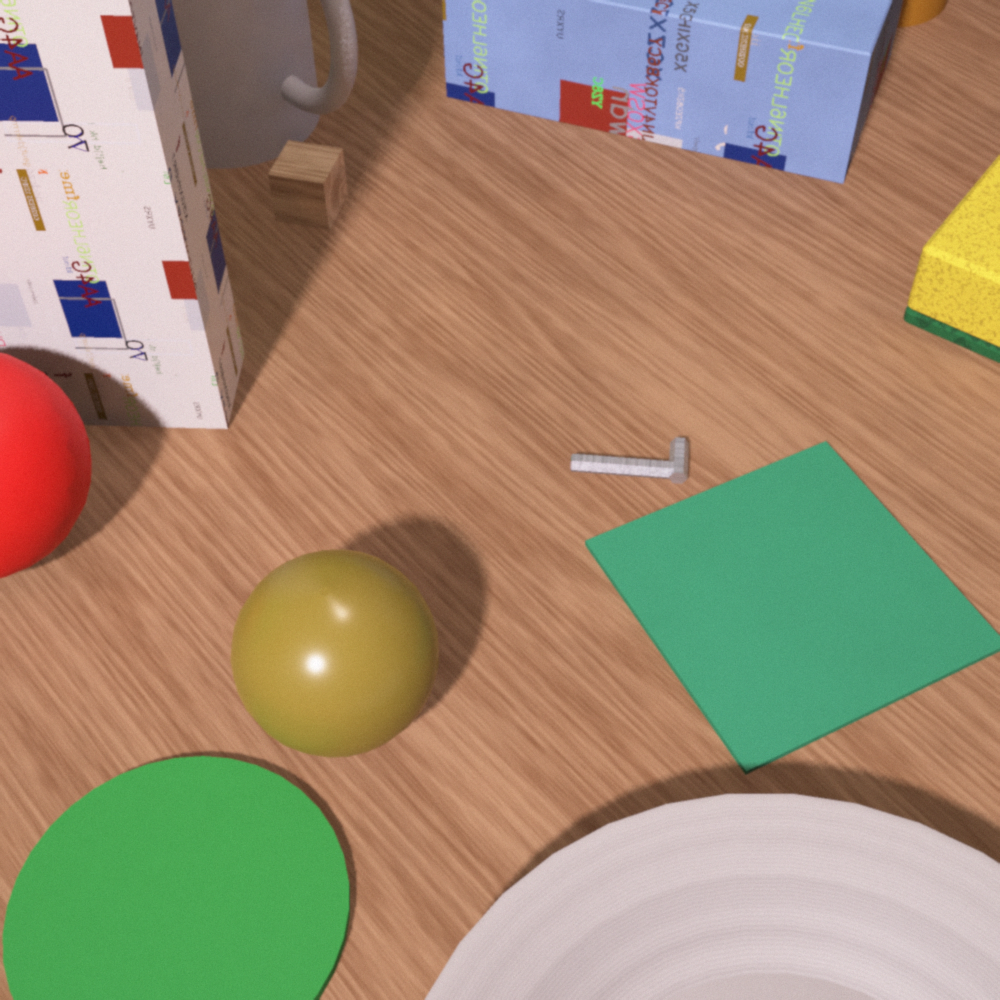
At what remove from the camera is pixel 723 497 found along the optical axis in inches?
18.01

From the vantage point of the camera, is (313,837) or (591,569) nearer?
(313,837)

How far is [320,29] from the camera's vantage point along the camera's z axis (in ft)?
2.098

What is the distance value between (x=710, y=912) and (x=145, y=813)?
153 mm

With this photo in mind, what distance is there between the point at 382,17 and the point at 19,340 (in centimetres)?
27.5

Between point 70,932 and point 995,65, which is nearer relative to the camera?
point 70,932

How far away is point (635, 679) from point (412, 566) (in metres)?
0.079

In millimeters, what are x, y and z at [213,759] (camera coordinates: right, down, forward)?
(-80, 73, 396)

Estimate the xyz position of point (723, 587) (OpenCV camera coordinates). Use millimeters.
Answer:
(68, 27, 434)

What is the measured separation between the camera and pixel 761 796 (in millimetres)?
367

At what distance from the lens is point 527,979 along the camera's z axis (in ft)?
1.128

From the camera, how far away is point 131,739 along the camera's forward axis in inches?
15.95

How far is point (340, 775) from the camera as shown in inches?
15.63

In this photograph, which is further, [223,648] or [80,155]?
[223,648]

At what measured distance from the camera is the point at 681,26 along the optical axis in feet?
1.767

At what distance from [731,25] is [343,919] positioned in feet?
1.162

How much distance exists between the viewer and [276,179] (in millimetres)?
537

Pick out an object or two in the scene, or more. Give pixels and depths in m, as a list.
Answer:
- hex key (638, 466): 0.463 m
- tile (791, 603): 0.430 m
